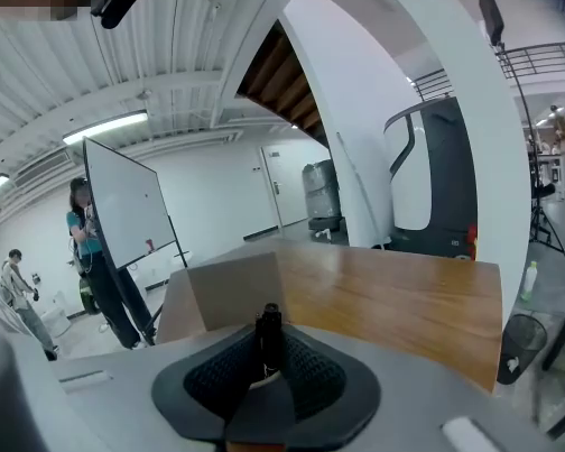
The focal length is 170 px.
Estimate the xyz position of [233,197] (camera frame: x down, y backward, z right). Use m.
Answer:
(-0.570, -3.292, -0.971)

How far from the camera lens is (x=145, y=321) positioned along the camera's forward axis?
1045 millimetres

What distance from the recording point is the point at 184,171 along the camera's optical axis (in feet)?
9.379

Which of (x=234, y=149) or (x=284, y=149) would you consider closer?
(x=234, y=149)

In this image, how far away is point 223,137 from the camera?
3.032 m

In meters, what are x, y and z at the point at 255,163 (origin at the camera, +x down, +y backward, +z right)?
(-1.345, -3.483, -0.571)

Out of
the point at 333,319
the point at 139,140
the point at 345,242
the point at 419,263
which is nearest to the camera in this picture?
the point at 333,319

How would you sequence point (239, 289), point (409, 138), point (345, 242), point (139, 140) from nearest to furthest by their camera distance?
point (239, 289) → point (409, 138) → point (345, 242) → point (139, 140)

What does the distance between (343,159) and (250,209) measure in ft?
8.486

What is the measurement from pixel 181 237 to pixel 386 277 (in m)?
3.287

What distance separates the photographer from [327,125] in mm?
1127

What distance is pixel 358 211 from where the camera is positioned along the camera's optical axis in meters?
1.120

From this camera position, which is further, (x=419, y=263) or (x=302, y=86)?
(x=302, y=86)

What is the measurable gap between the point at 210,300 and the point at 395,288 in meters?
0.308

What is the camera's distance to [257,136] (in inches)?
138.05

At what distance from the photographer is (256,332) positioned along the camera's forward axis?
9.1 centimetres

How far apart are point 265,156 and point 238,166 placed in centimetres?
64.5

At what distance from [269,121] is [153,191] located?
8.423 feet

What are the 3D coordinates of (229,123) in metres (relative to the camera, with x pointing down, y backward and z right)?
(-1.843, -2.716, -0.921)

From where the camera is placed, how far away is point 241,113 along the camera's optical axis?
2688mm

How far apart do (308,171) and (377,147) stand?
1.293 m

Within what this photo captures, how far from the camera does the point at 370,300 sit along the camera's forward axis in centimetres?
26.2

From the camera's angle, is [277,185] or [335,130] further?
[277,185]
